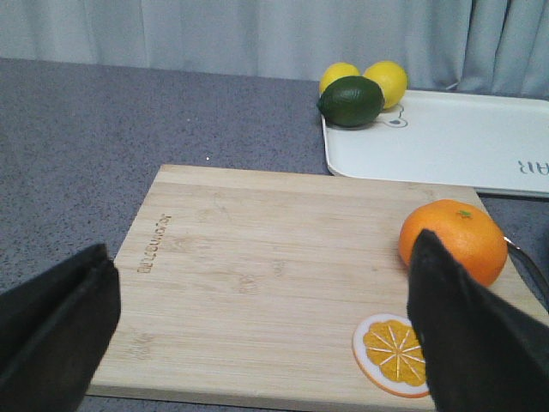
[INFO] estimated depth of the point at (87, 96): 61.5 cm
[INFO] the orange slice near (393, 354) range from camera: 27.3 cm
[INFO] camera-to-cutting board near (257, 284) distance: 31.8 cm
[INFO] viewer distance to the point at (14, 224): 38.2 cm
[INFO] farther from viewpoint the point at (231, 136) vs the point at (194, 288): the point at (231, 136)
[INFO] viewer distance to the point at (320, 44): 69.3 cm
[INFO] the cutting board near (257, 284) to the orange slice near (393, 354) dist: 10.6 cm
